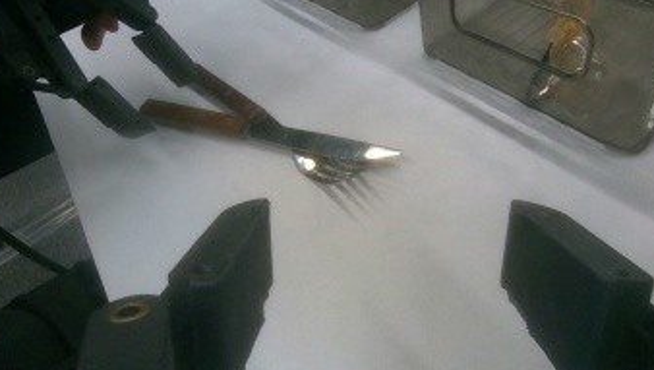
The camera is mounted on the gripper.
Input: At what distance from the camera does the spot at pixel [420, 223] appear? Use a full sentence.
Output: The spot at pixel [420, 223] appears at a camera distance of 8.1 inches.
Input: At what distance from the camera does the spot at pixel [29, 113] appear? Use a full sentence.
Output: The spot at pixel [29, 113] appears at a camera distance of 50.6 inches.
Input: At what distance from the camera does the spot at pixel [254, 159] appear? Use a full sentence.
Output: The spot at pixel [254, 159] appears at a camera distance of 10.4 inches.
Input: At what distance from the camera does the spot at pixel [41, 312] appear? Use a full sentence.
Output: The spot at pixel [41, 312] appears at a camera distance of 12.2 inches.
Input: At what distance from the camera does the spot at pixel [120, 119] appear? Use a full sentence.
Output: The spot at pixel [120, 119] appears at a camera distance of 9.9 inches.
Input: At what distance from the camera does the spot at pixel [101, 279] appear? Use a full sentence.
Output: The spot at pixel [101, 279] appears at a camera distance of 9.2 inches.
